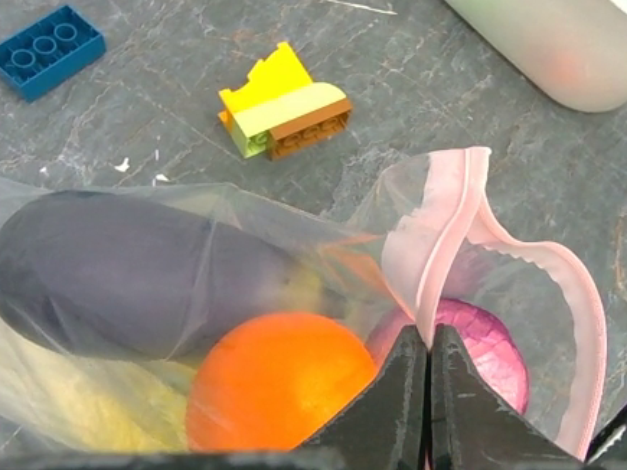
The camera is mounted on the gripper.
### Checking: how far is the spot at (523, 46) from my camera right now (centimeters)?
roughly 48.9 cm

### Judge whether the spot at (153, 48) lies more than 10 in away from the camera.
yes

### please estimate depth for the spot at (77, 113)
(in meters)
roughly 0.457 m

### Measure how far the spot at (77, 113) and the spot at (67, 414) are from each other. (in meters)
roughly 0.200 m

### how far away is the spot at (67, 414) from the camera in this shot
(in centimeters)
roughly 37.2 cm

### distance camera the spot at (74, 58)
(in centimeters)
roughly 45.1 cm

